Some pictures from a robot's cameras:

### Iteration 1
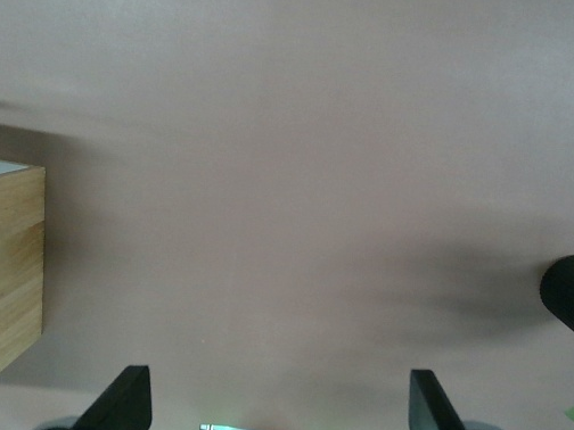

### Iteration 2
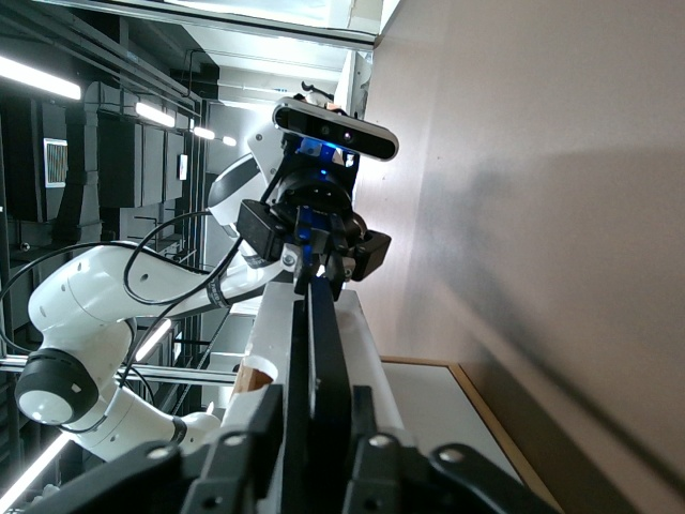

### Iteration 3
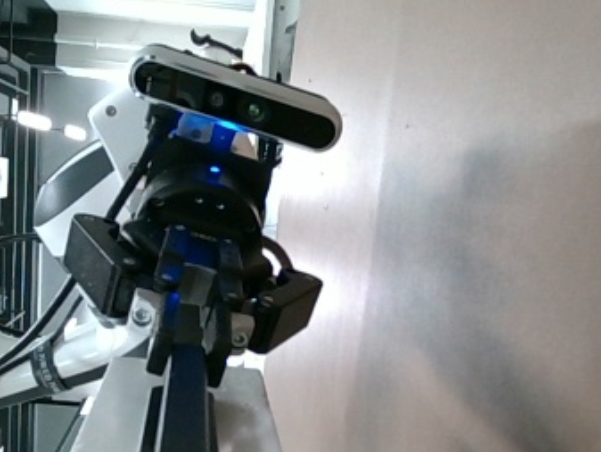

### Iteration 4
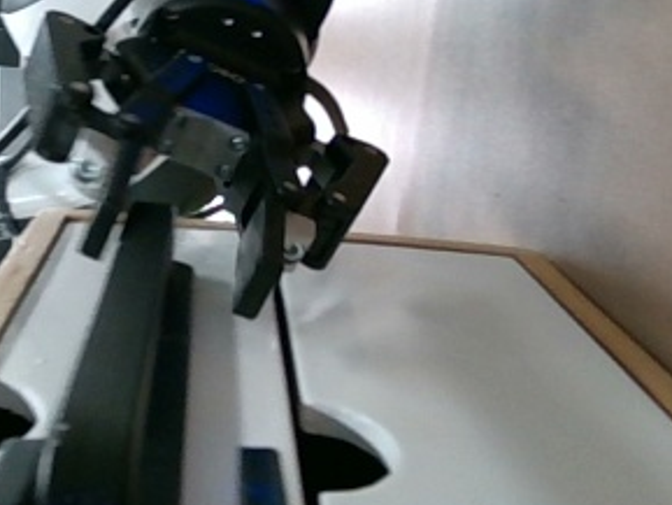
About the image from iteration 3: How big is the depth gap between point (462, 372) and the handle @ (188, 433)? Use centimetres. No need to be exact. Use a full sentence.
Measured from the camera, point (462, 372) sits behind the handle @ (188, 433) by 21 cm.
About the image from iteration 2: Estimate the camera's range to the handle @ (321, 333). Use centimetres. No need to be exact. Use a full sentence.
The handle @ (321, 333) sits 18 cm from the camera.
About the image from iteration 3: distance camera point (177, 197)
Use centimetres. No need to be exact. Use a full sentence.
Point (177, 197) sits 33 cm from the camera.
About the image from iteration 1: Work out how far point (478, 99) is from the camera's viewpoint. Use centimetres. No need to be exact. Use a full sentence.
In camera coordinates, point (478, 99) has a depth of 53 cm.
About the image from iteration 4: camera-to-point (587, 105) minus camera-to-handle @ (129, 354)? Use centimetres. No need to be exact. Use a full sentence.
The difference in camera distance, point (587, 105) minus the handle @ (129, 354), is 16 cm.
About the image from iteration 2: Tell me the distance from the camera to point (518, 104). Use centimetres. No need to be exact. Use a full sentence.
Seen from the camera, point (518, 104) lies at a depth of 34 cm.
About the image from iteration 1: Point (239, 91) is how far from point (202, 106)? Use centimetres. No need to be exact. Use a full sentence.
The direct distance between point (202, 106) and point (239, 91) works out to 5 cm.
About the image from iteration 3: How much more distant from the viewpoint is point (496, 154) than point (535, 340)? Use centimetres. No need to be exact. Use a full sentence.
Point (496, 154) is more remote from the camera than point (535, 340) by 7 cm.
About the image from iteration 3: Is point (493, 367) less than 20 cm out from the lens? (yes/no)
no
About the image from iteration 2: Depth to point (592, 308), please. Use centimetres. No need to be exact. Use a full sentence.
Point (592, 308) sits 23 cm from the camera.
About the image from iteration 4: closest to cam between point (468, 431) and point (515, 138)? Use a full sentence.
Of the two, point (468, 431) and point (515, 138), the one nearest the camera is point (468, 431).
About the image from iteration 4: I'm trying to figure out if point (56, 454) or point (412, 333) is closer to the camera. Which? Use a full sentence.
Out of point (56, 454) and point (412, 333), closest to the camera is point (56, 454).
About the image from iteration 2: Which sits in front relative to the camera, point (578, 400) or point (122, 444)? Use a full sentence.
Out of point (578, 400) and point (122, 444), closest to the camera is point (578, 400).
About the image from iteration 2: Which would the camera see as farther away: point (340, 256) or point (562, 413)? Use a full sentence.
When point (340, 256) and point (562, 413) are compared by camera distance, the farther is point (340, 256).
